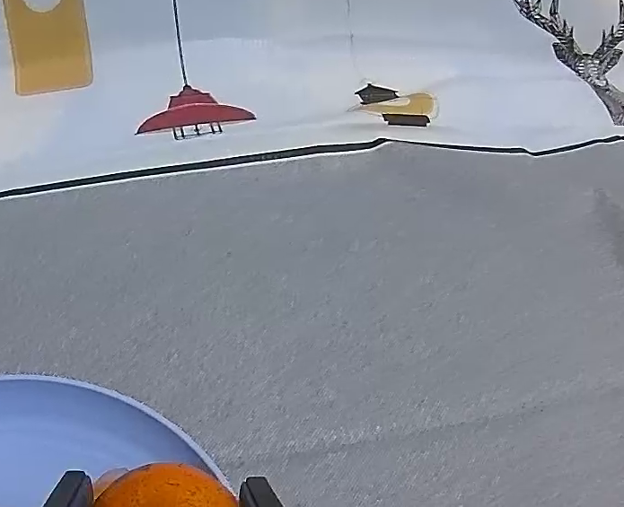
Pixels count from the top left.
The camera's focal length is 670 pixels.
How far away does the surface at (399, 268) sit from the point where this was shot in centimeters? Around 35.7cm.
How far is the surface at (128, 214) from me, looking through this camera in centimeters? The depth is 37.6cm.
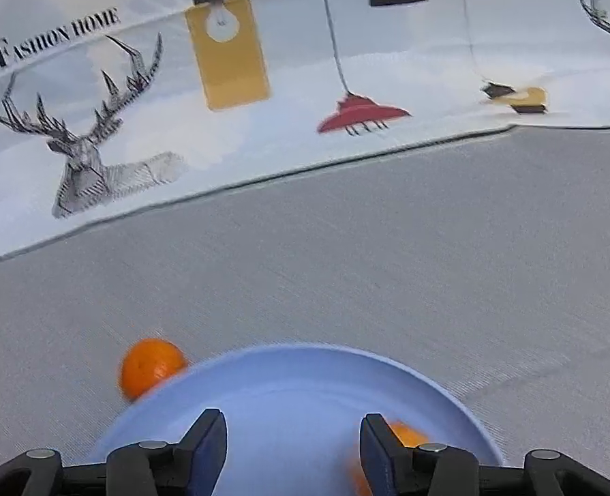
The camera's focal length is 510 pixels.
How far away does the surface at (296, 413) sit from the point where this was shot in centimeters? Around 23.5cm.
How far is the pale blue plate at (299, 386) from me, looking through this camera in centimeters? The depth is 24.1cm.
